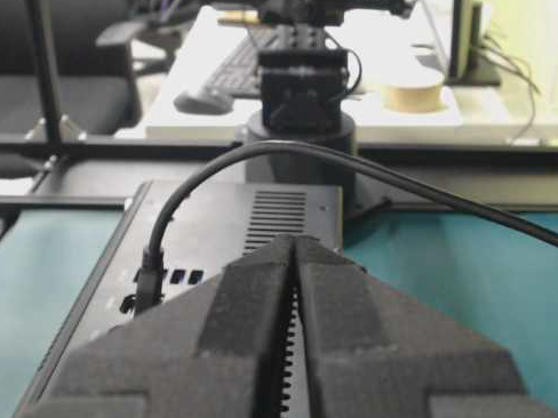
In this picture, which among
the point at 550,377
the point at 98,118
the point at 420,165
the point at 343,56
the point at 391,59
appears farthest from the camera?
the point at 98,118

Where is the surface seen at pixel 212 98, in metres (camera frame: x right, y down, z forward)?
(-0.102, -0.168, 1.147)

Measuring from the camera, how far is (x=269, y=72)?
24.78 inches

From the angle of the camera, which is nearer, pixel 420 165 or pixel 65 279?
pixel 65 279

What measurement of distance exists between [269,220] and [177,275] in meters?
0.068

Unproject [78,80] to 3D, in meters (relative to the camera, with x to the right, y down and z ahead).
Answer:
(-0.505, -0.323, 1.907)

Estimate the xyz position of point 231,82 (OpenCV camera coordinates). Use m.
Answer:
(-0.076, -0.203, 1.207)

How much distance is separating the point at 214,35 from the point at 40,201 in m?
0.779

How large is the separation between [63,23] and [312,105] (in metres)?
1.374

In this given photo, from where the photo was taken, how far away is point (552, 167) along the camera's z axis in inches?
33.82

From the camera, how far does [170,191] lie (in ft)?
1.359

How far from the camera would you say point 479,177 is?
83.2cm

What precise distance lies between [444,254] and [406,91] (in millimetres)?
421

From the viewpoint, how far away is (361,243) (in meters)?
0.711

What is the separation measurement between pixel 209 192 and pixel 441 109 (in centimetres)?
74.3

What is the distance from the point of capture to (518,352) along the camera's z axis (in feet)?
1.843

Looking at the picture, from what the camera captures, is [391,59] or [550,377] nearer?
[550,377]

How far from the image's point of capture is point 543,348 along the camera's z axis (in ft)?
1.860

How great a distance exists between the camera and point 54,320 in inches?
23.90

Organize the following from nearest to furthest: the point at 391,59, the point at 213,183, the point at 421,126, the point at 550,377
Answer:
the point at 213,183
the point at 550,377
the point at 421,126
the point at 391,59

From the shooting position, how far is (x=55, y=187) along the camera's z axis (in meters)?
0.814

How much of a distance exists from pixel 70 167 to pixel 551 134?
0.670m

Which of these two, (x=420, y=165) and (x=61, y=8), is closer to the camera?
(x=420, y=165)
